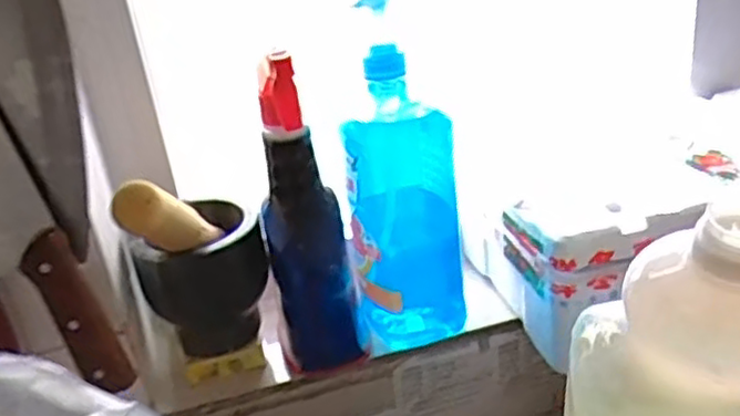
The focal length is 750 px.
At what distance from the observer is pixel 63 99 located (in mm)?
444

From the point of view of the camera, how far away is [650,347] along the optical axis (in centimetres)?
30.8

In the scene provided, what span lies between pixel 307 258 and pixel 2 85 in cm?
24.0

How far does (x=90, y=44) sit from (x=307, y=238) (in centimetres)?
22.2

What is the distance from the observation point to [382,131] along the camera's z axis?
0.563m

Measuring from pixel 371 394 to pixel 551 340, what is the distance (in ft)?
0.558

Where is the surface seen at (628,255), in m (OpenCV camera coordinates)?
(0.187, 0.034, 0.540)

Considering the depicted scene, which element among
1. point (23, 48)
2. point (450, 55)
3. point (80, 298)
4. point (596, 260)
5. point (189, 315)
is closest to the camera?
point (23, 48)

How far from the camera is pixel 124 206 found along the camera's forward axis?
1.593 feet

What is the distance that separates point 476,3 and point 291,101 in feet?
2.509

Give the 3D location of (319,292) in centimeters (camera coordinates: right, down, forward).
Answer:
(-3.9, 6.5, 57.2)

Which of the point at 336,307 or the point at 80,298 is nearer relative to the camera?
the point at 80,298

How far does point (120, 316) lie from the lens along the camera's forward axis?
0.555 meters

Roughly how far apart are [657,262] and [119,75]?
434 mm

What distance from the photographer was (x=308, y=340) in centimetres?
59.6

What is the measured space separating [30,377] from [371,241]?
33.1 centimetres

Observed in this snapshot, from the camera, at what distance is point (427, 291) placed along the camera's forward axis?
2.115 feet

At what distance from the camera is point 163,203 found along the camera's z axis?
498 mm

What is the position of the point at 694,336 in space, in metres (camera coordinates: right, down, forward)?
(0.126, 0.050, 0.290)

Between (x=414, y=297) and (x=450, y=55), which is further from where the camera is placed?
(x=450, y=55)

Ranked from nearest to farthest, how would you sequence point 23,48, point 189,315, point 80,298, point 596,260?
1. point 23,48
2. point 80,298
3. point 596,260
4. point 189,315

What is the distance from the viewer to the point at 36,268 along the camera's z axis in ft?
1.540

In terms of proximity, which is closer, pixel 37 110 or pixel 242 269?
pixel 37 110
